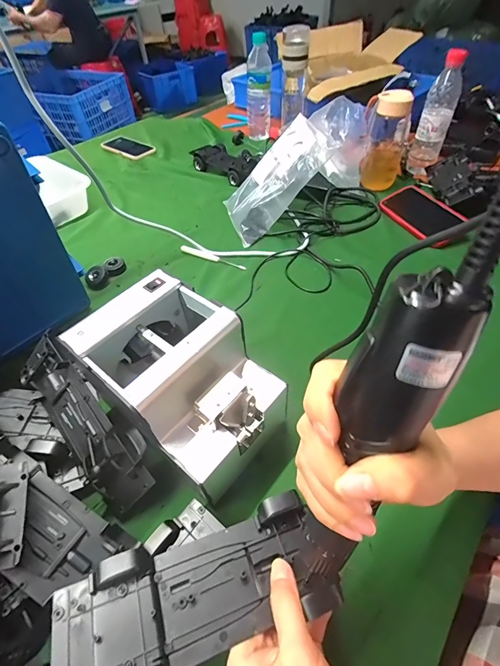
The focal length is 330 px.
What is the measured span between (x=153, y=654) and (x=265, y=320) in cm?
39.1

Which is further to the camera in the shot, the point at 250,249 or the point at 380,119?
the point at 380,119

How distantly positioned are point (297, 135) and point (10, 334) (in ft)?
1.773

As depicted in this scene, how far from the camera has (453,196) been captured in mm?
628

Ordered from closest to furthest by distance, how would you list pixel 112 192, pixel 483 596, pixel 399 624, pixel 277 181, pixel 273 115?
pixel 399 624 < pixel 483 596 < pixel 277 181 < pixel 112 192 < pixel 273 115

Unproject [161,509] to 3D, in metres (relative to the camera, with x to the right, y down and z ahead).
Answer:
(-0.089, 0.179, 0.335)

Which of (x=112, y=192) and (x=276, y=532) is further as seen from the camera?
(x=112, y=192)

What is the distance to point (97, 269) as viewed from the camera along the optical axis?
568mm

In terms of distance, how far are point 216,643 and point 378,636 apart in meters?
0.182

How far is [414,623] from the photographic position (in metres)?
0.314

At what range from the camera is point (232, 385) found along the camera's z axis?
31.0 centimetres

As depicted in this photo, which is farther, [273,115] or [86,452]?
[273,115]

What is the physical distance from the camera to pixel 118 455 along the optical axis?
31.4 centimetres

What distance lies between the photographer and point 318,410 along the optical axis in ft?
0.529

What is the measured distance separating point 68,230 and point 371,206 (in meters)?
0.622

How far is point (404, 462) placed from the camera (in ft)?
0.482

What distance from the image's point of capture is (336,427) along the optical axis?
159 mm

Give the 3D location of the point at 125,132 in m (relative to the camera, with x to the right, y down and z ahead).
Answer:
(-0.393, -0.636, 1.050)

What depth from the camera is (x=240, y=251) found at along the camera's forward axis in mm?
605

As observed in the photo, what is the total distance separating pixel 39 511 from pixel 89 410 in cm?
9.3

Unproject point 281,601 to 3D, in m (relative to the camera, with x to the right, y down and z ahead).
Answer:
(0.021, 0.185, 0.228)

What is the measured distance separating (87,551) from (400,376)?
31.0 centimetres

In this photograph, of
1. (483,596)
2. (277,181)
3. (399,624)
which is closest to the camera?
(399,624)
